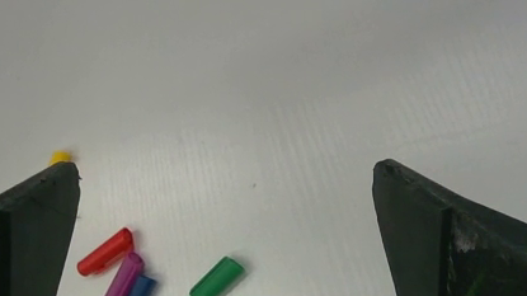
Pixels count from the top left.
In the left-right direction, the red cap at pixel 120,244 is displaced from the claw by 6.6 cm to the left.
For alignment with the purple pen cap at pixel 131,269, the direction of travel is left.
The gripper's remaining advance to be level with the purple pen cap at pixel 131,269 is 3.6 cm.
The approach-axis offset between the TCP and the green cap at pixel 226,271 is 2.6 cm.
Projected onto the approach axis, the distance from the fingertips to the red cap at pixel 120,244 comes to 5.2 cm.
